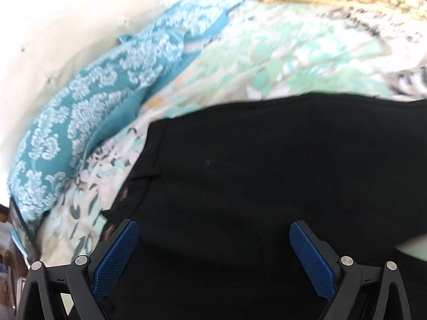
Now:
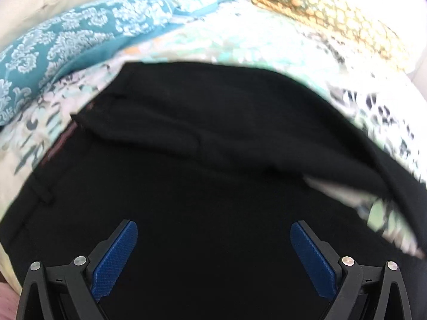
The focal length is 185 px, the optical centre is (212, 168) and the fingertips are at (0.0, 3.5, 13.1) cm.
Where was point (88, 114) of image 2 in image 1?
[122, 208]
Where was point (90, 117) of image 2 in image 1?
[125, 213]
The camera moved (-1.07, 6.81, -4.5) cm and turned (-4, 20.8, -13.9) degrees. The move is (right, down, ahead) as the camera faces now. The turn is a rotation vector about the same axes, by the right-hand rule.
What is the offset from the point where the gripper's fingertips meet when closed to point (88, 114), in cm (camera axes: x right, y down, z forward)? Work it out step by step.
Same point in image 1: (122, 208)
Lens distortion: too large to triangulate
Depth by eye: about 18.5 cm
Right of the camera: about -15.5 cm
Down from the camera: about -6.7 cm
Offset = (right, down, depth) - fingertips = (-15.5, -6.7, 18.5) - (0.0, 3.5, 13.1) = (-15.5, -10.2, 5.4) cm
Would the fingertips close on that exact spot? no
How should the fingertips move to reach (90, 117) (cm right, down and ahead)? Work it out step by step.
Same point in image 1: (125, 213)
Lens distortion: too large to triangulate
Depth by eye: about 18.0 cm
Right of the camera: about -14.6 cm
Down from the camera: about -6.1 cm
Offset = (right, down, depth) - fingertips = (-14.6, -6.1, 18.0) - (0.0, 3.5, 13.1) = (-14.6, -9.6, 4.9) cm
Would the fingertips close on that exact spot? no
